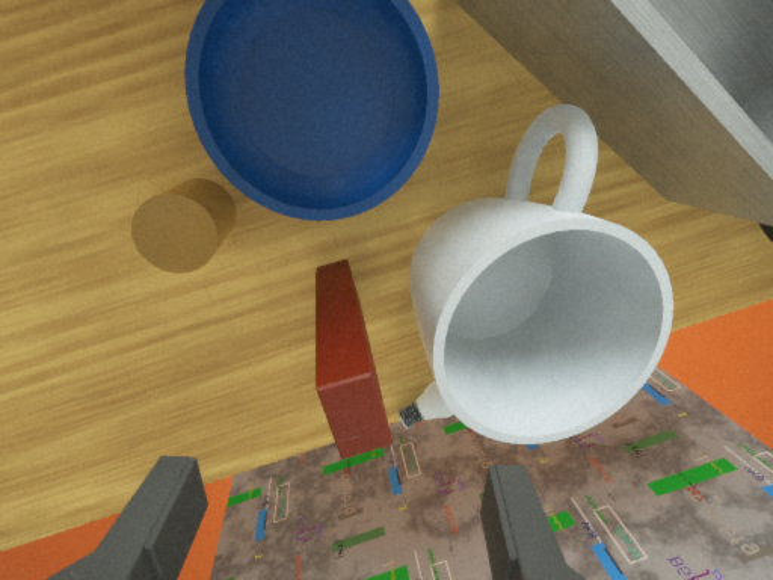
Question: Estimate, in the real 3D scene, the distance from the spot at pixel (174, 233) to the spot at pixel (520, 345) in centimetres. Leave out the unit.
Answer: 16.9

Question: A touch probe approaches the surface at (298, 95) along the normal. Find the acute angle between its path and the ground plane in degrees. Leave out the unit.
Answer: 90

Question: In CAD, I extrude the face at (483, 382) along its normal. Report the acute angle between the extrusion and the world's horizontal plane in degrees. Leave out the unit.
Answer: 5

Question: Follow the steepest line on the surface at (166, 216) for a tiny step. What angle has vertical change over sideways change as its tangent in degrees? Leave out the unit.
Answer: 0

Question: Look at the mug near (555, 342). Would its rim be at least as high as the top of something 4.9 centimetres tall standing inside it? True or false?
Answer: True.

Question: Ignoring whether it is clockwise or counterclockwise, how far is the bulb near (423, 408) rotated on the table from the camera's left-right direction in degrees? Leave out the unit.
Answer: 28

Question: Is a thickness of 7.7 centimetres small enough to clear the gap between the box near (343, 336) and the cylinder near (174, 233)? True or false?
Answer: False.

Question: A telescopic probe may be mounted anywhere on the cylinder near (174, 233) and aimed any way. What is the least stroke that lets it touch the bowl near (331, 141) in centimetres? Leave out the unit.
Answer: 0.9

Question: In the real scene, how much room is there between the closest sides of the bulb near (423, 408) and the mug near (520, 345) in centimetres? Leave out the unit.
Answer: 2.0

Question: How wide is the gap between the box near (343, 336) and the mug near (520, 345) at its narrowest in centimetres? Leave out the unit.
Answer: 2.0

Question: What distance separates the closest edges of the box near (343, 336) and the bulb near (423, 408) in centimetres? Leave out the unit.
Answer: 5.9

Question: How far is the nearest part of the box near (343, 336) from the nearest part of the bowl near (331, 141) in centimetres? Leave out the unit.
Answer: 2.5

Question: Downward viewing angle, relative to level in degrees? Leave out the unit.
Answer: 67

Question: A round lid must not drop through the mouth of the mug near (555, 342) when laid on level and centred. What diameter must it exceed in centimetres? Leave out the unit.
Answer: 8.4

